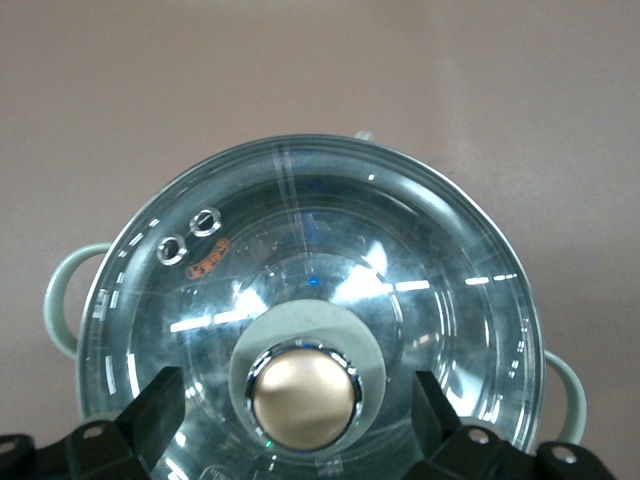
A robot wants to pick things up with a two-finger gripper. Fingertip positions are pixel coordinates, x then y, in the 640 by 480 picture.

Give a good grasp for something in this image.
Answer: [[218, 333], [407, 398]]

